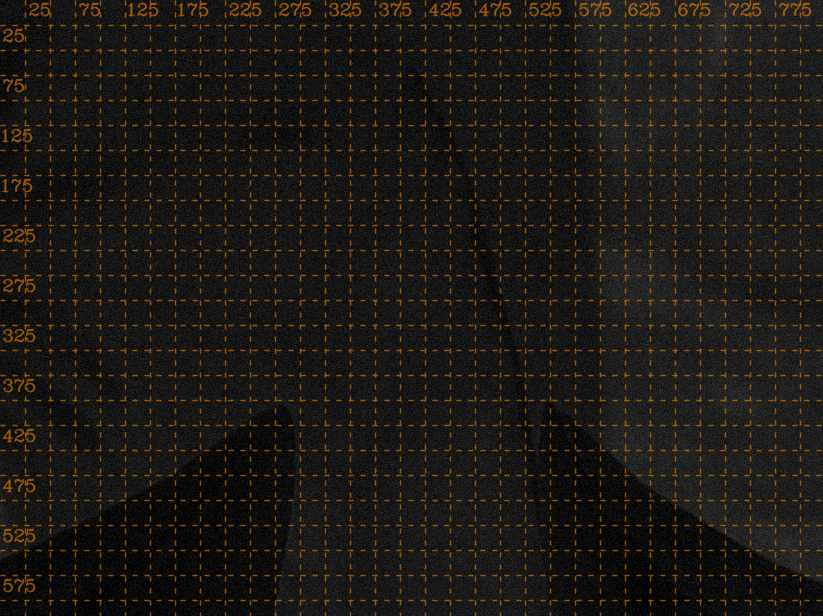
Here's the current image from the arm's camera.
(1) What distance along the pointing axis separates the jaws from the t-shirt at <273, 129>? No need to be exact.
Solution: 0.06m.
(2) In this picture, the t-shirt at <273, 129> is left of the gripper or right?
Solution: Left.
